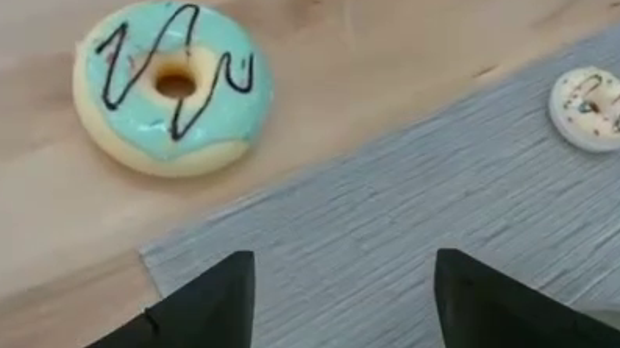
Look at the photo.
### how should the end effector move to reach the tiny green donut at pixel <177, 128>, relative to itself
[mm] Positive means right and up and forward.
(-60, 9, 99)

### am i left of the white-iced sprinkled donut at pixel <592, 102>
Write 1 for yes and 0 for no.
1

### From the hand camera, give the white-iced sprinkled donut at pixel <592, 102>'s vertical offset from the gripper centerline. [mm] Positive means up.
7

